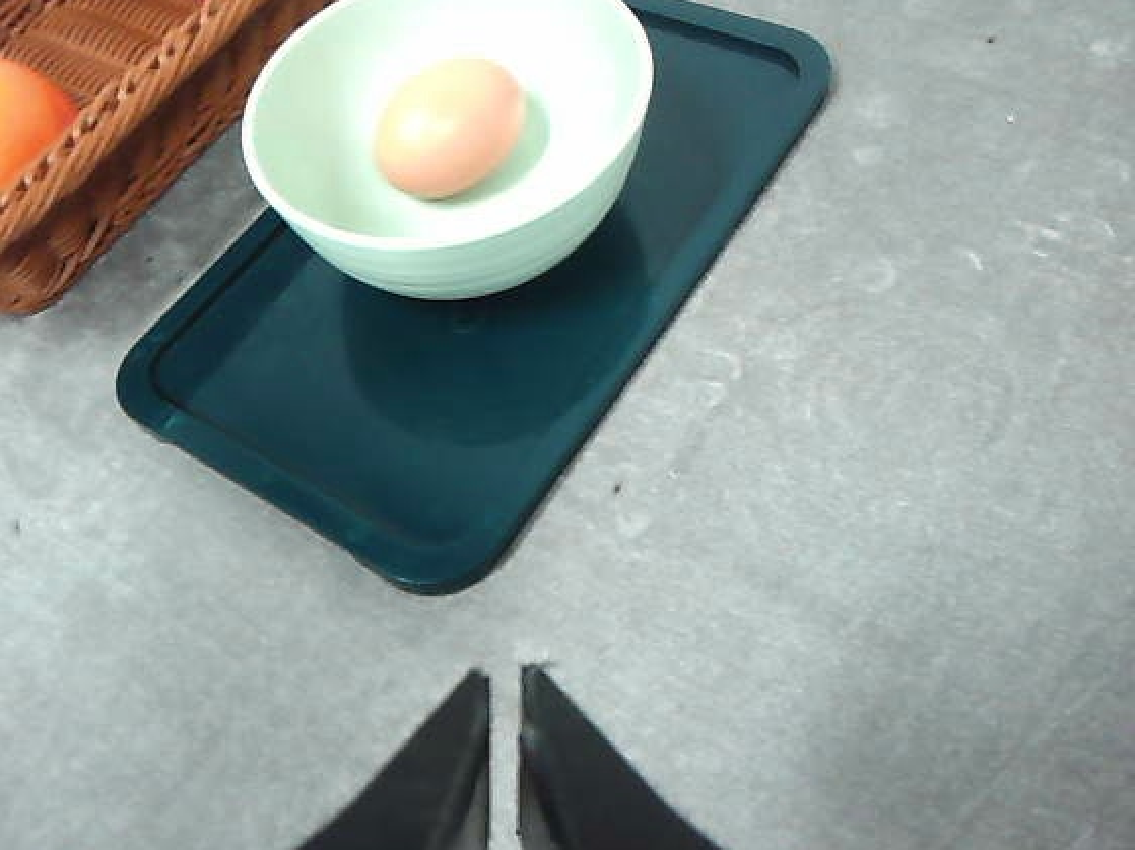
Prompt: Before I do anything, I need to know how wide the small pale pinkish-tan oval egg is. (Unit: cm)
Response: 5.8

